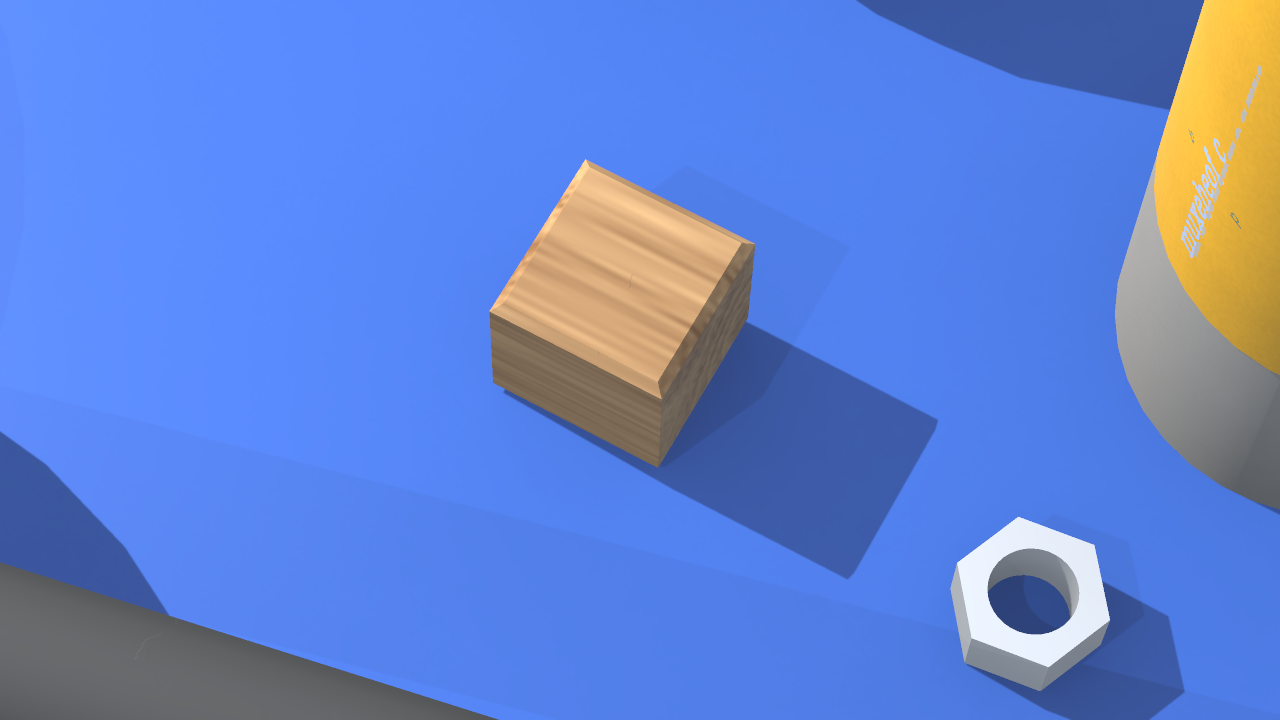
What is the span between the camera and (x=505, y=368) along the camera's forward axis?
514mm

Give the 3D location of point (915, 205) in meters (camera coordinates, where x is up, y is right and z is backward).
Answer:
(0.023, 0.040, -0.535)

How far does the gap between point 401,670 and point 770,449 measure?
0.061 metres

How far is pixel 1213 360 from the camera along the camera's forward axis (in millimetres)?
491

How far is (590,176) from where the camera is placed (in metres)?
0.506

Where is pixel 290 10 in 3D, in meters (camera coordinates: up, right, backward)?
(0.052, -0.052, -0.547)

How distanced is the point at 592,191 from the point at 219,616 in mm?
79

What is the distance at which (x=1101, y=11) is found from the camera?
55.0 cm

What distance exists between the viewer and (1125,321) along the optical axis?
519mm

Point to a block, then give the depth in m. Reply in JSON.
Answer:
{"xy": [621, 312], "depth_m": 0.498}

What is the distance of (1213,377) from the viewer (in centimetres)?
49.4

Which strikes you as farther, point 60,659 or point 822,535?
point 822,535

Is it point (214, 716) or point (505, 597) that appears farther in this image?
point (505, 597)

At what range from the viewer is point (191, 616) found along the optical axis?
0.507m

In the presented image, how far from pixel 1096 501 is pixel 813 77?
0.078 metres

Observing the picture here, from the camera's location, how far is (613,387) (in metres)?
0.499

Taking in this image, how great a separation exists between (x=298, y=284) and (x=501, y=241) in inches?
1.19
